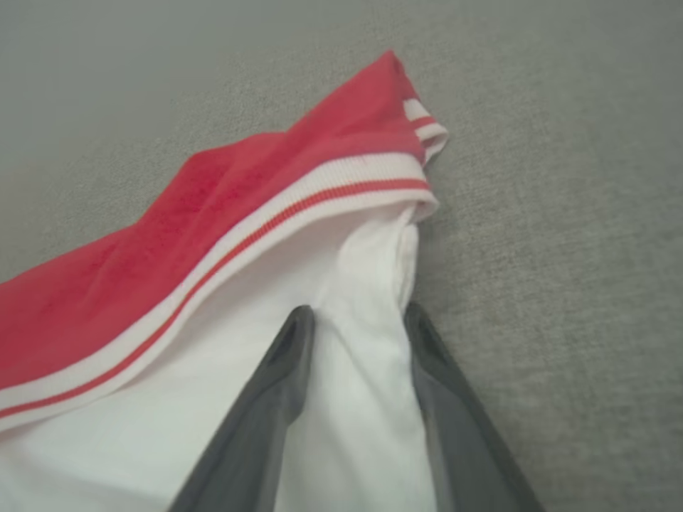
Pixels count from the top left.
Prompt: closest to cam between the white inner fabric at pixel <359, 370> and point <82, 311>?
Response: the white inner fabric at pixel <359, 370>

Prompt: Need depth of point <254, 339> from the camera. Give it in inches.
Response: 4.4 in

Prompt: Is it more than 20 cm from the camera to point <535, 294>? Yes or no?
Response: no

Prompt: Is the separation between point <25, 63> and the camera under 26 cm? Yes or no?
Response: no

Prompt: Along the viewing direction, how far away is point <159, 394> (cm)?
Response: 11.4 cm

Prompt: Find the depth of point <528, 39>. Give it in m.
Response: 0.133 m

